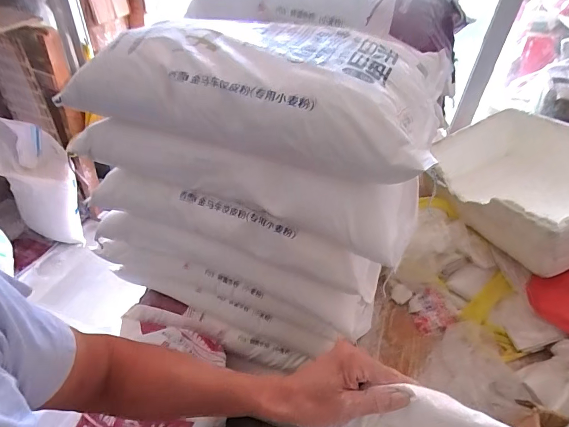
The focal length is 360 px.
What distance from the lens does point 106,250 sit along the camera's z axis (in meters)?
1.032

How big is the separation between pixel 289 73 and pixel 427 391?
504mm

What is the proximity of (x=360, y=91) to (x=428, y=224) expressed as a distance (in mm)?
632

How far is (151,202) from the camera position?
82.7cm

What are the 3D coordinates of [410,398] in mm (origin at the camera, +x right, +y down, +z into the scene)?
(128, 187, 364)

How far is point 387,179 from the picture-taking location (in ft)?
1.885

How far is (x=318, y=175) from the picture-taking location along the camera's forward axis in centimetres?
61.4

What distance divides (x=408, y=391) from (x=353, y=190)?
32.7cm

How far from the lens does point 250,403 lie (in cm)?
38.9

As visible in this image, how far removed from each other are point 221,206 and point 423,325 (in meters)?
0.657

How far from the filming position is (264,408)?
38.3cm

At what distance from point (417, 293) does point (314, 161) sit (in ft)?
2.076

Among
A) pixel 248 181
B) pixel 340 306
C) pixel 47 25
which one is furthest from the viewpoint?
pixel 47 25

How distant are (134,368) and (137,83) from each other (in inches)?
20.27

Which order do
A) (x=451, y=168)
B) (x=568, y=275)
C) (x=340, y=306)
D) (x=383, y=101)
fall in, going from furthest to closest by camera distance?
1. (x=451, y=168)
2. (x=568, y=275)
3. (x=340, y=306)
4. (x=383, y=101)

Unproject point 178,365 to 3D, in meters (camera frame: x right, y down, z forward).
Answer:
(-0.125, 0.180, 0.425)

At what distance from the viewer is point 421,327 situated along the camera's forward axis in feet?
3.243

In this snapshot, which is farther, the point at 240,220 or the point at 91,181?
the point at 91,181

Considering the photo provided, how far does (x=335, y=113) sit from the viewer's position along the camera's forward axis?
56.8cm

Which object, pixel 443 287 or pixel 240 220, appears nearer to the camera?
pixel 240 220

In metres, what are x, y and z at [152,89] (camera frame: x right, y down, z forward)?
(-0.246, -0.231, 0.668)

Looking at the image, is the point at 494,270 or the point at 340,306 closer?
the point at 340,306

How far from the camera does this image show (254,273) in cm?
84.4
